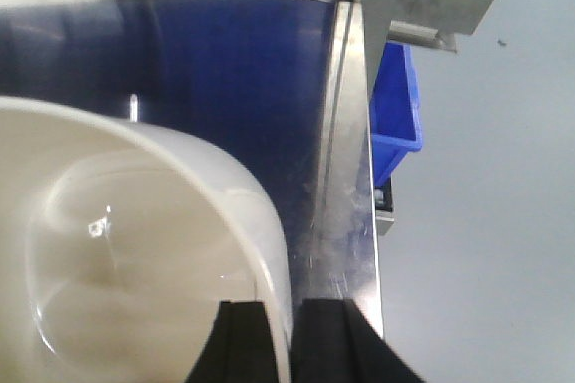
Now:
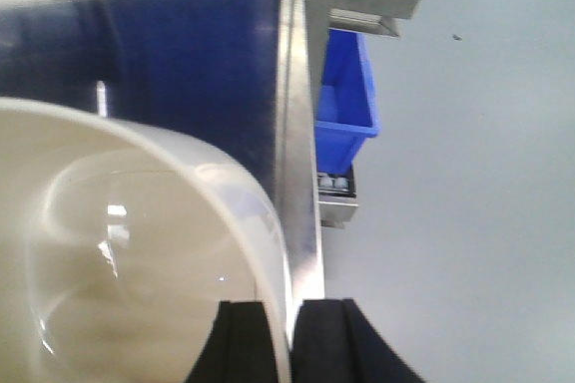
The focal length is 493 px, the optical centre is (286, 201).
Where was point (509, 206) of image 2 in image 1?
[555, 231]
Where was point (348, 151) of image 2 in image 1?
[389, 163]
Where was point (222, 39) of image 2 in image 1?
[271, 50]
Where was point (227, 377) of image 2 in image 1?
on the gripper
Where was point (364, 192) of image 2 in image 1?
[401, 206]
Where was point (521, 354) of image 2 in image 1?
out of view
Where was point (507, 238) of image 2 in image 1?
[551, 265]
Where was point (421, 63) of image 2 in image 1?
[469, 73]
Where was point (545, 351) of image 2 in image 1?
out of view
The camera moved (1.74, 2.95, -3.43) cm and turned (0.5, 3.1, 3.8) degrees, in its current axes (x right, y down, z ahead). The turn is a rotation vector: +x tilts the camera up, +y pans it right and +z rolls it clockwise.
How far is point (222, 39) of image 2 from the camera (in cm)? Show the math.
Match in image 1: (271, 50)
Lens distortion: small
Corrected for the turn = (271, 50) rotated by (-0.5, -3.1, -3.8) degrees = (234, 56)
Shift in y = 56 - 39 = 17 px
Pixels from centre = 56 - 201 = -145 px
Depth = (focal length * move down - pixels from centre * move ahead) / shift = (493 * 2.95 - (-145) * (-3.43)) / 17 = (1454.35 - 497.35) / 17 = 957 / 17 = 56.3 cm
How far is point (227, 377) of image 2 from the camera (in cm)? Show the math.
Match in image 1: it moves with the camera, so can't triangulate
Estimated depth ~ 8.4 cm
